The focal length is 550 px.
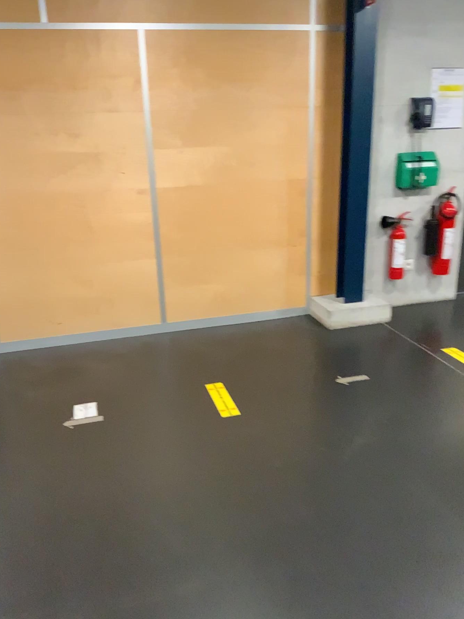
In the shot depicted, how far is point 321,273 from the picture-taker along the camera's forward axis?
4304 mm

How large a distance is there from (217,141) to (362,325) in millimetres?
1700

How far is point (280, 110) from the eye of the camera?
12.6 ft

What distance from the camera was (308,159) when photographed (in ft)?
13.1

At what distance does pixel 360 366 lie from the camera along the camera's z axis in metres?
3.44

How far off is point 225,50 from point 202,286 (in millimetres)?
1615

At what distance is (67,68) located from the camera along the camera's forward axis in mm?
3414

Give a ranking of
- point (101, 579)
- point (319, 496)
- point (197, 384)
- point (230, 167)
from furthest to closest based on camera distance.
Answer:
point (230, 167), point (197, 384), point (319, 496), point (101, 579)

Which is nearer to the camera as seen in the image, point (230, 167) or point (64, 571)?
point (64, 571)

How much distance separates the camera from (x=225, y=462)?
2514 millimetres

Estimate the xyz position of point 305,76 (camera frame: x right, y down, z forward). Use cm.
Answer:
(51, -161, 380)

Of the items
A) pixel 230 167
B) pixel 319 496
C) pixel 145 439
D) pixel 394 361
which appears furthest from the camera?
pixel 230 167

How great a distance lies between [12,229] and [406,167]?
9.27 feet

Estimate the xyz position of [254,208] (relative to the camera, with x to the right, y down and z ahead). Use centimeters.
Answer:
(16, -73, 400)

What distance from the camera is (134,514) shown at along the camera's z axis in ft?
7.21

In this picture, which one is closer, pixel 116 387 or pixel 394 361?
pixel 116 387

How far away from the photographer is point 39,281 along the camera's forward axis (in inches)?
148

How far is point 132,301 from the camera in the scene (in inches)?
157

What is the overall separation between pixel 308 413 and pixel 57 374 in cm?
162

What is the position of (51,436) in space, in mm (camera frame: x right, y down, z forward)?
(-906, 641, 2773)

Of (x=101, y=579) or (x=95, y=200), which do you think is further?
(x=95, y=200)

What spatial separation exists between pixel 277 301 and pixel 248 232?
0.61 m

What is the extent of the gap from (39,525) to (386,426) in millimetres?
1670
